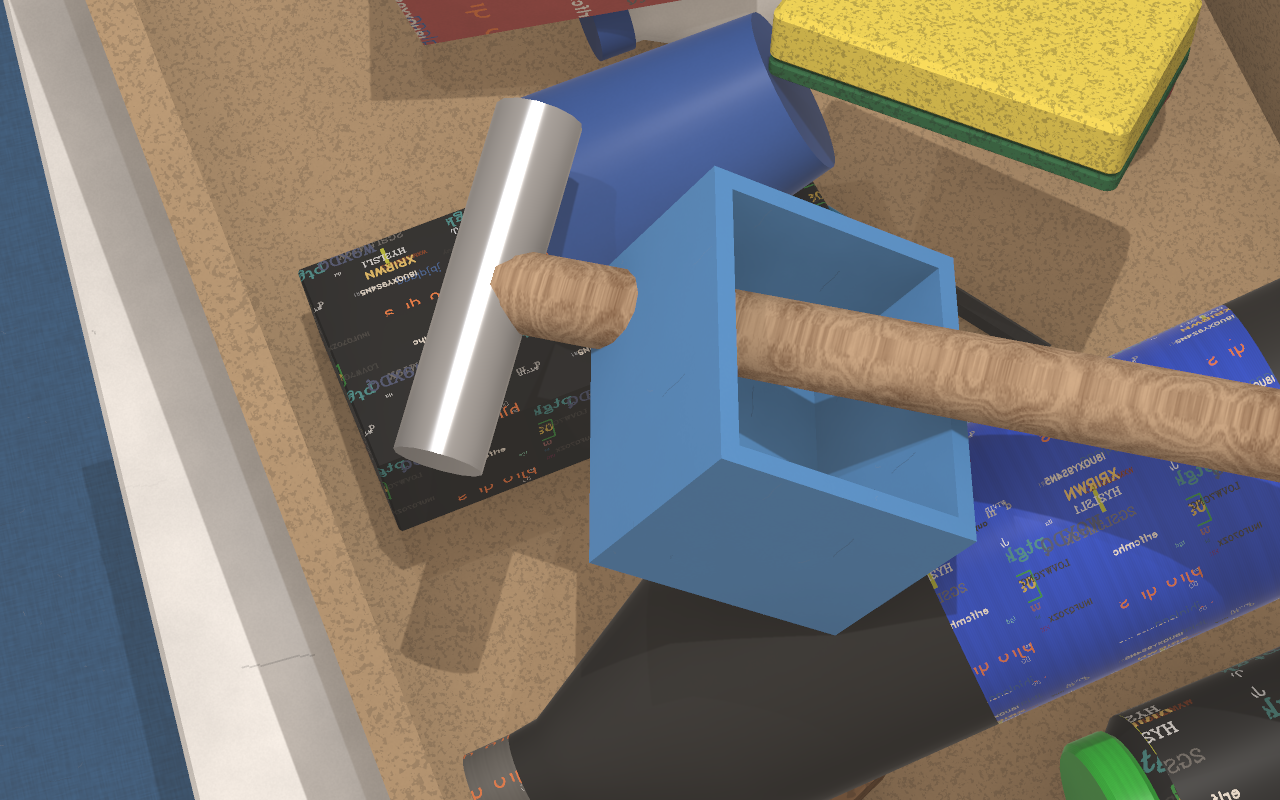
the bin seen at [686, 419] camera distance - 0.685 meters
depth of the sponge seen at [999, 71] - 0.762 meters
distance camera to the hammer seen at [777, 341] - 0.717 meters
